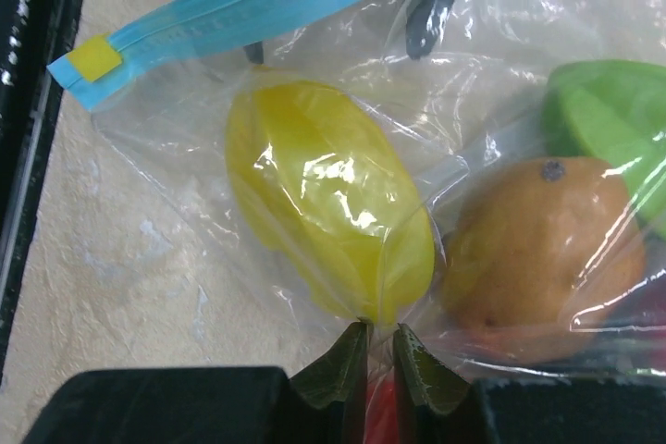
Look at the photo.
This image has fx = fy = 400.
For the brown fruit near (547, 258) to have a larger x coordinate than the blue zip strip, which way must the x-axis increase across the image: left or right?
right
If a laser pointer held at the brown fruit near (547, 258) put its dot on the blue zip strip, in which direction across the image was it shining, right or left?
left
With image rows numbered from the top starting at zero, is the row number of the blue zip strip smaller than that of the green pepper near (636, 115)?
yes
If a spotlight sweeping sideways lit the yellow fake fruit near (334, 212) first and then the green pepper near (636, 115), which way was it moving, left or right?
right
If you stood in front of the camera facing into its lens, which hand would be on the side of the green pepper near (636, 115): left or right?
left
